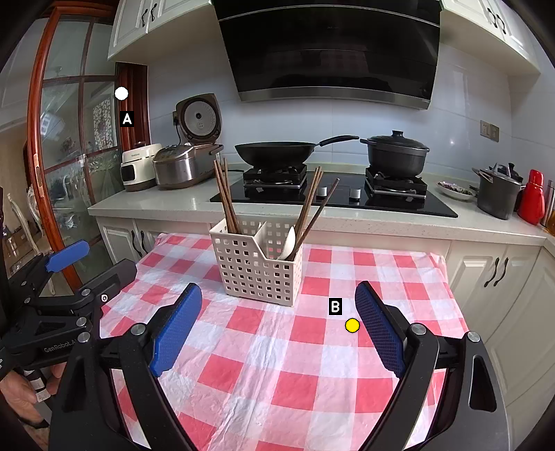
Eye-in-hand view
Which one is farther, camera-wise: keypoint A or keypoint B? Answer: Keypoint A
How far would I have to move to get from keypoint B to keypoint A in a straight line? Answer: 168.2 centimeters
